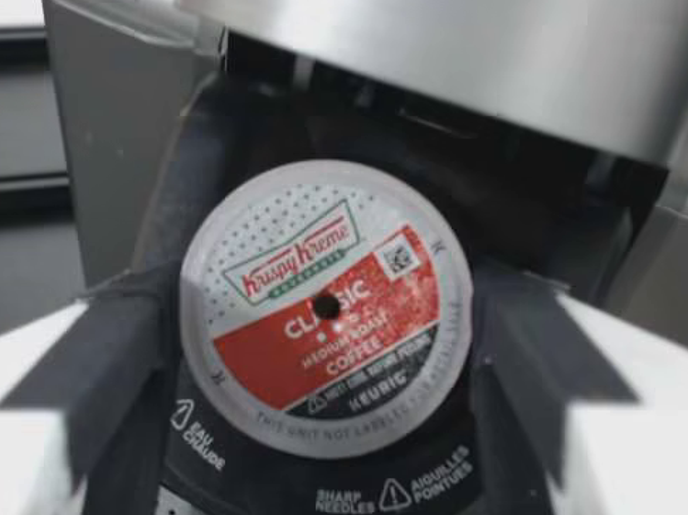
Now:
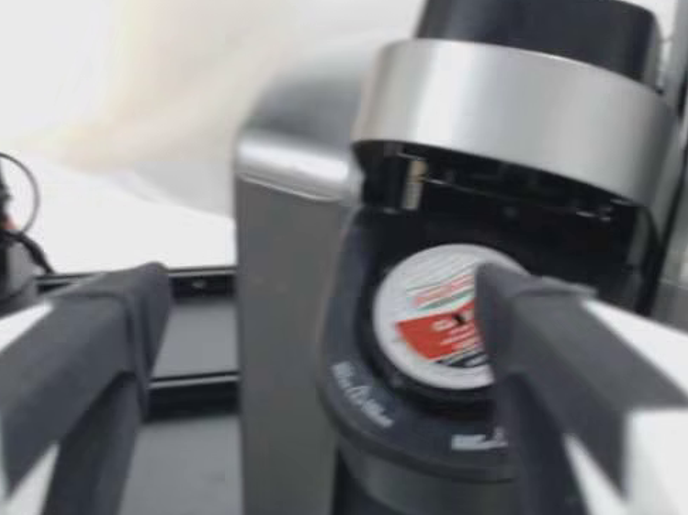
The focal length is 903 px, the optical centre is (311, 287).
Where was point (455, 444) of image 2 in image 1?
[318, 504]
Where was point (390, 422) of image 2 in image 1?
[224, 462]
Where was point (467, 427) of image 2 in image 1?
[339, 479]
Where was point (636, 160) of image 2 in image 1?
[656, 90]
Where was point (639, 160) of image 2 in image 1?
[661, 89]
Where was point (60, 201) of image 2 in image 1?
out of view
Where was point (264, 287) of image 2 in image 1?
[98, 147]
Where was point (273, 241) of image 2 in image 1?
[103, 88]
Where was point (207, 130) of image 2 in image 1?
out of view
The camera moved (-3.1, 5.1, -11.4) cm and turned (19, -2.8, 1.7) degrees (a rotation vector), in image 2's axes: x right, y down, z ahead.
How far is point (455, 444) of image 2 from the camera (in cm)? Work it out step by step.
In image 1: (318, 504)
Lens distortion: small
Without the rotation = (318, 504) rotated by (-19, 2.8, -1.7) degrees = (379, 862)
Parallax in y = 862 - 444 = 418 px
Pixels from centre = 862 - 287 = 575 px
Depth = (focal length * move down - pixels from centre * move ahead) / parallax = (903 * 5.1 - 575 * (-11.4)) / 418 = (4605.3 - (-6555)) / 418 = 11160.3 / 418 = 26.7 cm
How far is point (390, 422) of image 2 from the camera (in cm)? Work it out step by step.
In image 1: (224, 462)
Lens distortion: small
Without the rotation = (224, 462) rotated by (-19, 2.8, -1.7) degrees = (271, 809)
Parallax in y = 809 - 422 = 387 px
Pixels from centre = 809 - 287 = 522 px
Depth = (focal length * move down - pixels from centre * move ahead) / parallax = (903 * 5.1 - 522 * (-11.4)) / 387 = (4605.3 - (-5950.8)) / 387 = 10556.1 / 387 = 27.3 cm
